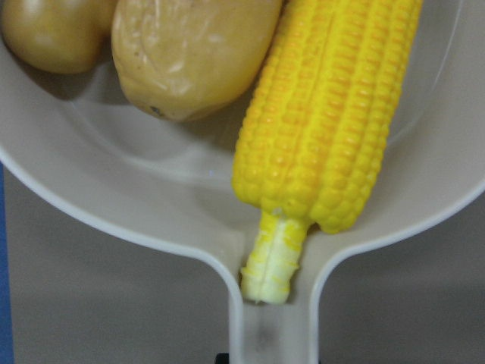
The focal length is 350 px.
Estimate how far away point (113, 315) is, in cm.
19.0
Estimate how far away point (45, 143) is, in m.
0.132
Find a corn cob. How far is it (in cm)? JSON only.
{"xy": [311, 145], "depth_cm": 12.6}
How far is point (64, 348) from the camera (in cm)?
19.0
